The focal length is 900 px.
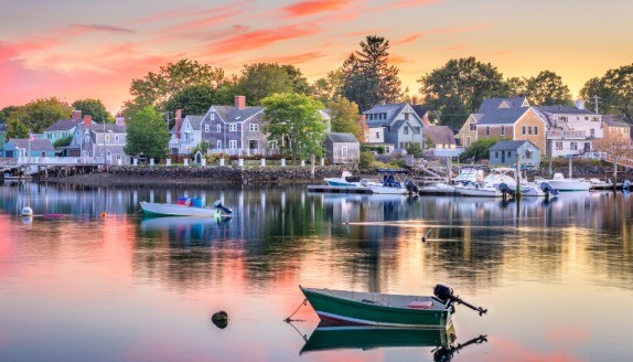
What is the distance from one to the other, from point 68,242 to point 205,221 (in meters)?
14.2

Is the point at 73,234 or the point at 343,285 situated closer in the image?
the point at 343,285

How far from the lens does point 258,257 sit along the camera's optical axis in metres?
47.8

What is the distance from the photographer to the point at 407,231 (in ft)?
204

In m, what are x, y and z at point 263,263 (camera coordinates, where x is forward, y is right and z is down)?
(45.60, -2.70, 4.14)

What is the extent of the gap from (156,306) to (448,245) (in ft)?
77.9

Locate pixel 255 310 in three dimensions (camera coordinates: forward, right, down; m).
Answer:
(33.73, -2.28, 4.83)

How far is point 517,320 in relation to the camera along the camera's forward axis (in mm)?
32645

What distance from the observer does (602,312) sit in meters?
34.2

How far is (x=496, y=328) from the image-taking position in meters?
31.4

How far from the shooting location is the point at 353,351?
28.4m

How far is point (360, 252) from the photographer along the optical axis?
50329 mm

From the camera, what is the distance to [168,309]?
34.1 m

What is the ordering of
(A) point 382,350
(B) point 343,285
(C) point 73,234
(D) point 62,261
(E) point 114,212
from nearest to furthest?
(A) point 382,350 → (B) point 343,285 → (D) point 62,261 → (C) point 73,234 → (E) point 114,212

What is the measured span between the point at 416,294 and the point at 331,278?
508 centimetres

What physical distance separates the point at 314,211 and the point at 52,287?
41.5 metres

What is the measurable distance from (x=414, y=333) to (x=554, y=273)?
51.9ft

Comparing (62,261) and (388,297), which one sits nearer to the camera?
(388,297)

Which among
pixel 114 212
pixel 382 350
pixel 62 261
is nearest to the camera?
pixel 382 350

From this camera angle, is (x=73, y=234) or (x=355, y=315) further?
(x=73, y=234)

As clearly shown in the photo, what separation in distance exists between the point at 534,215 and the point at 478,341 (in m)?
48.3

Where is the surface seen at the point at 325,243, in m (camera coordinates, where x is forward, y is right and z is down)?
(54.50, 0.56, 3.75)

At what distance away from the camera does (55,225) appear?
65985mm
